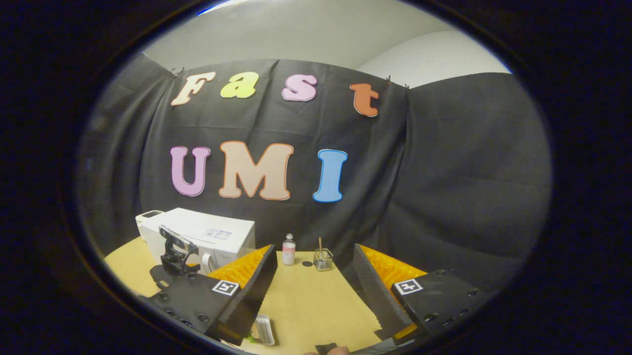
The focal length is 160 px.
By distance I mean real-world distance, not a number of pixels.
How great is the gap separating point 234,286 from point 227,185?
2.488 feet

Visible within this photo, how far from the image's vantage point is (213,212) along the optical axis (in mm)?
694

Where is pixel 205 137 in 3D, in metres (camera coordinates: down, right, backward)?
(-0.266, -0.601, -0.658)

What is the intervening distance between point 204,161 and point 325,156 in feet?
2.122

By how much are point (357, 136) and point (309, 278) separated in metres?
0.849

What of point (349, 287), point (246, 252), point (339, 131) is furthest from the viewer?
point (339, 131)

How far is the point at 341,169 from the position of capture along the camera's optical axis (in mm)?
817

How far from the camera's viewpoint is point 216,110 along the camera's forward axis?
65.8 centimetres

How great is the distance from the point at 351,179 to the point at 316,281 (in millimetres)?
614

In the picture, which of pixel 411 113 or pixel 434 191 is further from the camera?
pixel 411 113

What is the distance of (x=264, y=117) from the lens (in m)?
0.729

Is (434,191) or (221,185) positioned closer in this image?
(434,191)

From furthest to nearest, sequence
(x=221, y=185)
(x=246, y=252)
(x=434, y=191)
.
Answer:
(x=221, y=185) → (x=434, y=191) → (x=246, y=252)

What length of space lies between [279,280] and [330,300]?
0.767 ft

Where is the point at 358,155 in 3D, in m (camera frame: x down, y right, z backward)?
(-0.164, 0.228, -0.831)

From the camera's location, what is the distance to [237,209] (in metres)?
0.725

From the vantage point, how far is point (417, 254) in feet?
1.937

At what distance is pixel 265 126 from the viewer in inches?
28.73

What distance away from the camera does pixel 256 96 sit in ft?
2.317

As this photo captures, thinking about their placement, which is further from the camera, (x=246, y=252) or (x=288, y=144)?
(x=288, y=144)

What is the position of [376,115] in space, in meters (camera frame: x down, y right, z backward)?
(-0.450, 0.361, -0.824)

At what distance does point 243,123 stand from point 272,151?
0.787ft

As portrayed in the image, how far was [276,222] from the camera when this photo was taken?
77.0 centimetres
